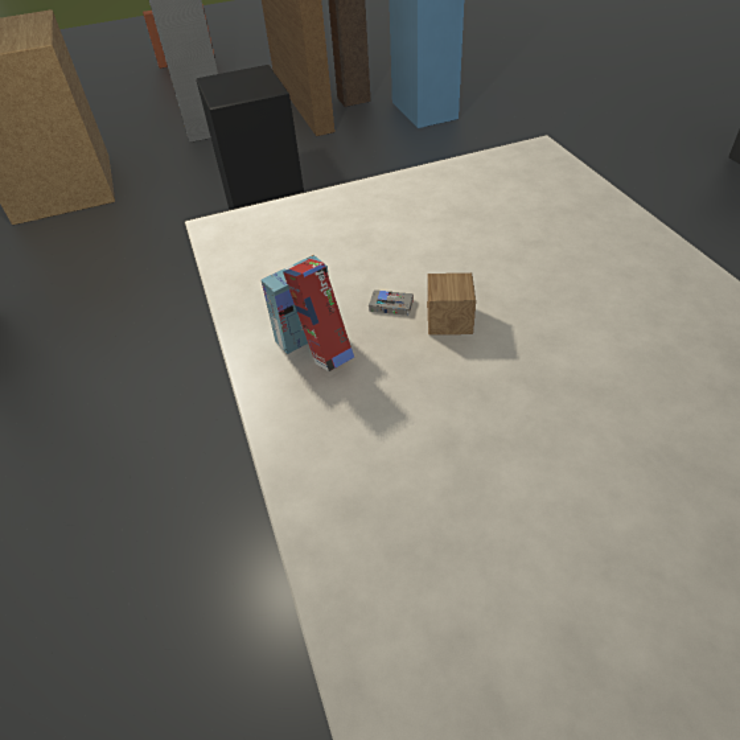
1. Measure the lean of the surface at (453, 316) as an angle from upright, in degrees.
0
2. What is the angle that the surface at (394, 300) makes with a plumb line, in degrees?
87
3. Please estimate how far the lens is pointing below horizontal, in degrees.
46
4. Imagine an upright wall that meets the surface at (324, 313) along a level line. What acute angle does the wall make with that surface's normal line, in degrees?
70
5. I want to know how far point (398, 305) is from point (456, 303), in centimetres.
11
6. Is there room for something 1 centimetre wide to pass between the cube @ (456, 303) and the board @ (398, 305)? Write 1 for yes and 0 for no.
1
